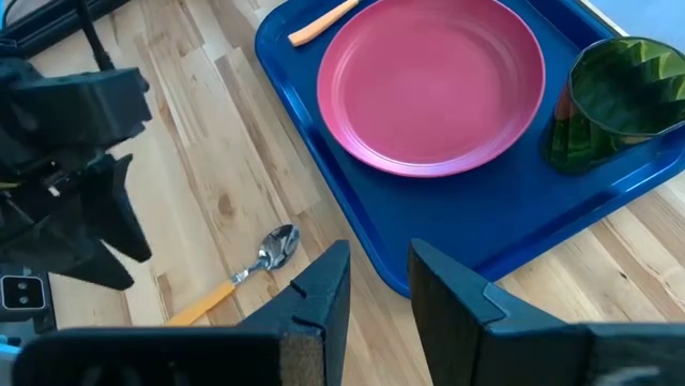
The along-axis distance from the fingertips to the spoon at pixel x=279, y=242 works out to 256 millimeters.
The along-axis distance from the fingertips to the plate at pixel x=431, y=80 works out to 346 millimeters.
Only counting the approach direction, the green cup at pixel x=619, y=108 is forward of the fingertip plane by 239 millimeters.
Seen from the wrist camera, the green cup at pixel x=619, y=108 is offset from the fingertips by 246 millimeters right.
Measured from the fingertips, the tan-handled utensil at pixel x=303, y=36 is 442 millimeters away.
Along the tool axis, the tray at pixel x=498, y=212 sits beyond the tool tip by 241 millimeters.
Relative to where the jaws point in the wrist view, the green cup at pixel x=619, y=108 is 17 millimeters up.
The sideways correction needed to align the end effector with the spoon at pixel x=279, y=242 is 91 millimeters left.
